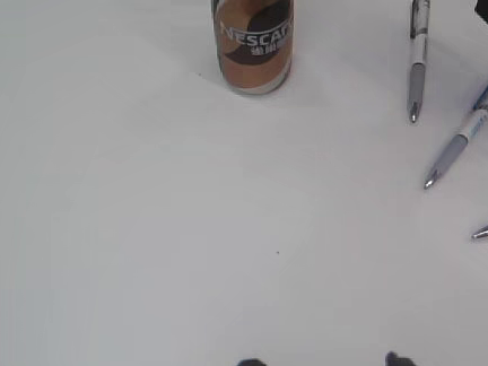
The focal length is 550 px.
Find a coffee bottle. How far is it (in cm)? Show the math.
Position in the image: (253, 28)
Opposite edges: (217, 46), (292, 46)
Size in the image = 292 − 217 = 75 px
Physical size ≈ 5.5 cm
Depth = focal length × physical size ÷ size in the image = 550 × 5.5 ÷ 75 = 40.3 cm
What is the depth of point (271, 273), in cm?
39.1
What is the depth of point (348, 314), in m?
0.384
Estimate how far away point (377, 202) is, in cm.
42.0
